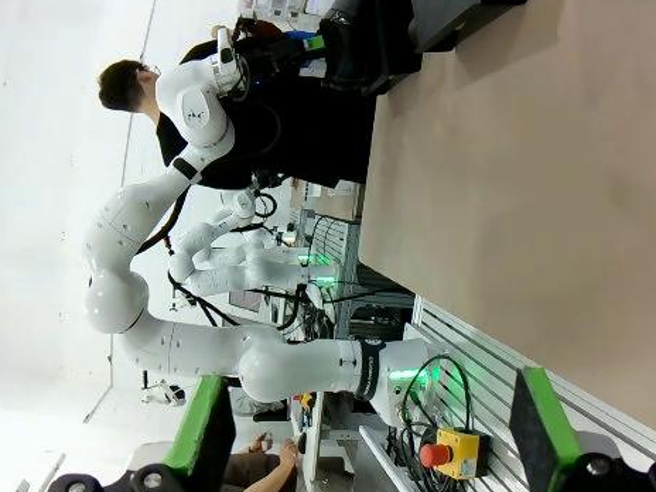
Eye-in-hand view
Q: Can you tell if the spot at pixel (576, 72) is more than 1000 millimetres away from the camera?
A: nope
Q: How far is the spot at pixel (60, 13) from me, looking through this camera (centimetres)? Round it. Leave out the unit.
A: 436
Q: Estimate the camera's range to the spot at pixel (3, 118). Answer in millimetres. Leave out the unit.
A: 4243
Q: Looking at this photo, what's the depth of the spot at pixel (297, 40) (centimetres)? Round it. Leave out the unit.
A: 97
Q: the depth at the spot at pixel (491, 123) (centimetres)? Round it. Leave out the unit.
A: 59
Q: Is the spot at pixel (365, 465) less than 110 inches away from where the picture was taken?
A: yep
